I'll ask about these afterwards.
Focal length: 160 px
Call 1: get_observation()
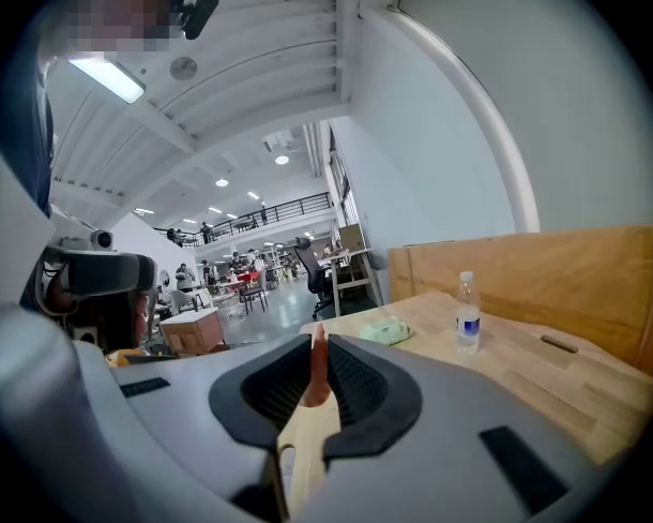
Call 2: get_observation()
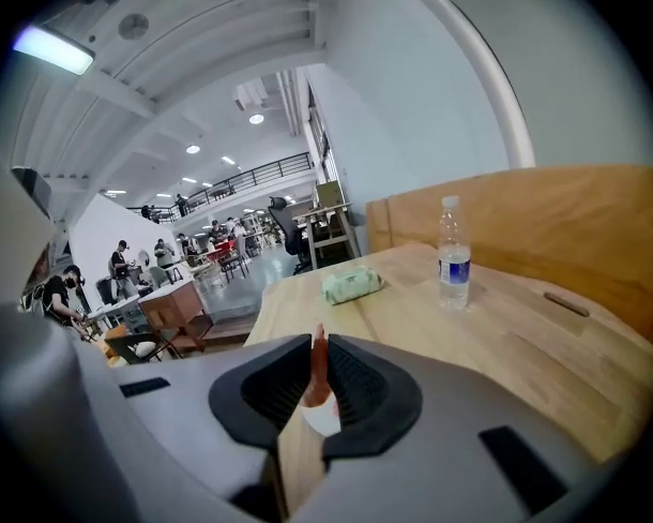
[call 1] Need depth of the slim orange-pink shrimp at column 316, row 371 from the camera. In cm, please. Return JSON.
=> {"value_cm": 9.7}
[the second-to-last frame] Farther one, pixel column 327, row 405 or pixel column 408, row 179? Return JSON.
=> {"value": "pixel column 408, row 179"}
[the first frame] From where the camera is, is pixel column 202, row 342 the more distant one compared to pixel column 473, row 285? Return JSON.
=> {"value": true}
